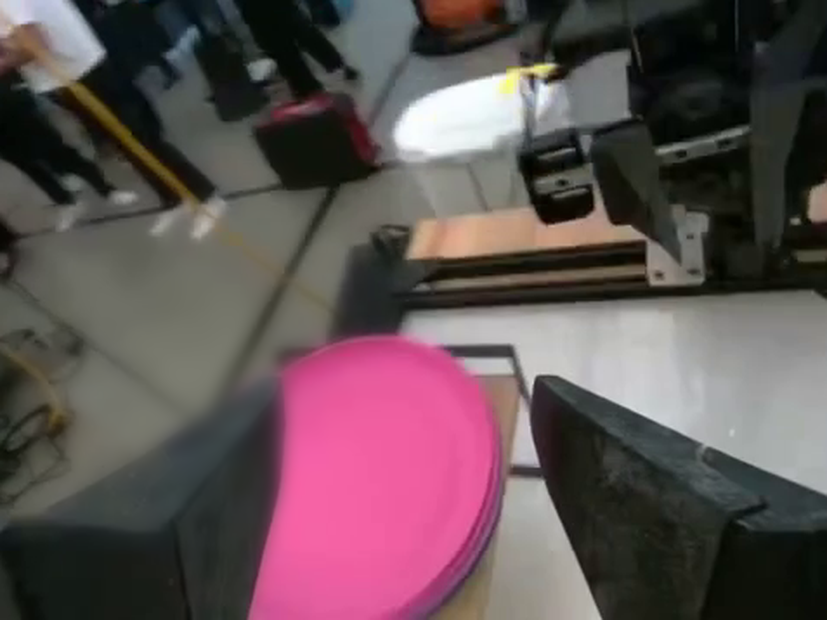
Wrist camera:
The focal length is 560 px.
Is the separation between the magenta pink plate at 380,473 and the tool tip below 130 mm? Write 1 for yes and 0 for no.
0
